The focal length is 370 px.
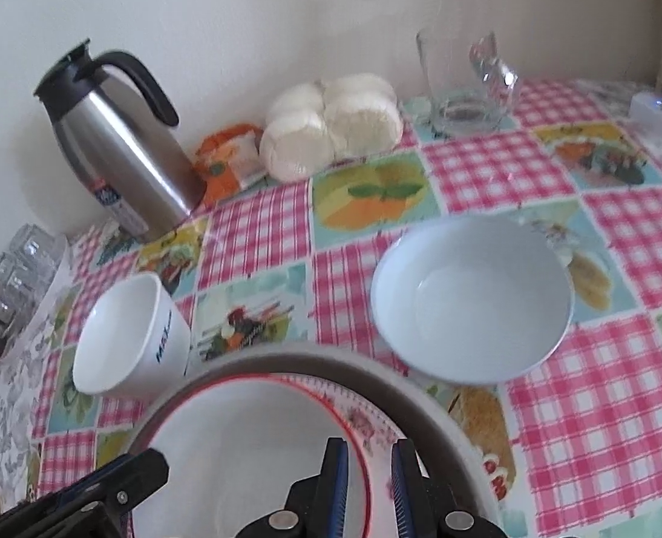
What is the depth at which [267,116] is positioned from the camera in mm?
412

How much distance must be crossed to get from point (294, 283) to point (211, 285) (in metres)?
0.093

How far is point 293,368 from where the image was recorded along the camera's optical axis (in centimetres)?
20.2

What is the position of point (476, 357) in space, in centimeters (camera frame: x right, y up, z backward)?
(8.2, -4.8, -19.4)

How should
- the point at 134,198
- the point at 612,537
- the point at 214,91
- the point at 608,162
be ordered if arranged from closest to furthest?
the point at 612,537 → the point at 608,162 → the point at 134,198 → the point at 214,91

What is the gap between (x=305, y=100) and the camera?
38.9cm

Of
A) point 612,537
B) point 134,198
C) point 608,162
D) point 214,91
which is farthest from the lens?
point 214,91

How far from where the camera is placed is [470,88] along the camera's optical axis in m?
0.335

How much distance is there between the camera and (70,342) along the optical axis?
1.311 ft

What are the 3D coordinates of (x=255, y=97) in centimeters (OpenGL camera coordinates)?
(-11.3, 25.8, -50.0)

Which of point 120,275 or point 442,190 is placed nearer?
point 442,190

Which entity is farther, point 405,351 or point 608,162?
point 608,162

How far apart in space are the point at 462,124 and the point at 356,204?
156 mm

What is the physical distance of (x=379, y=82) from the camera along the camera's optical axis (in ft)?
1.247

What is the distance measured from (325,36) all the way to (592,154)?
35.9 centimetres

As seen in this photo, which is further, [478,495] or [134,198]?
[134,198]

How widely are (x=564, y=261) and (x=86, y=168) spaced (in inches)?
19.43

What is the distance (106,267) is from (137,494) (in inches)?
17.49

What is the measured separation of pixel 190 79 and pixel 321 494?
1.810ft

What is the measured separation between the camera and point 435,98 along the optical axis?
0.370m

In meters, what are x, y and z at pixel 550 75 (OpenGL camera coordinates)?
(0.316, 0.319, -0.443)

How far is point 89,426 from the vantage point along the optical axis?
11.91 inches

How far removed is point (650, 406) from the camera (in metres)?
0.156
